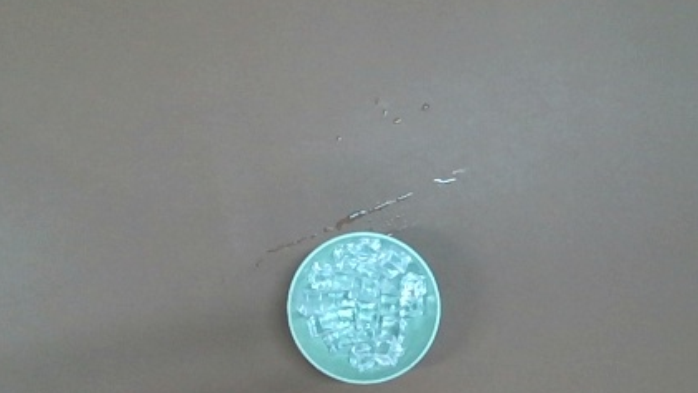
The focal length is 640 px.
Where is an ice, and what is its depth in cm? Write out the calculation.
Location: (360, 307)
Opposite edges: (333, 353), (392, 247)
Size in pixels = sqrt((392 - 333)**2 + (353 - 247)**2) = 121 px
Physical size ~ 11.1 cm
Depth = focal length * physical size / size in pixels = 640 * 11.1 / 121 = 58.7 cm
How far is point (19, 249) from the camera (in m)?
0.62
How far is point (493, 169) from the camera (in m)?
0.60
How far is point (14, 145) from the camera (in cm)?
60.7
